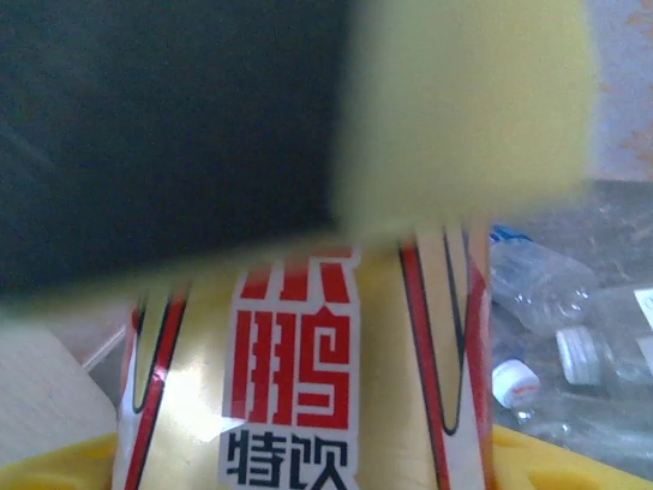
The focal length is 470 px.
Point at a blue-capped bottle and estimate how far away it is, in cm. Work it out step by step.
Location: (544, 286)
Edges: (516, 315), (549, 250)
Apparent size = √((549 − 516)² + (315 − 250)²) = 73 px
Physical size ≈ 5.8 cm
Depth = focal length × physical size ÷ apparent size = 470 × 5.8 ÷ 73 = 37.3 cm
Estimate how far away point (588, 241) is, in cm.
45.1
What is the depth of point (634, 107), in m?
0.454
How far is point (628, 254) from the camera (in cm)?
42.2
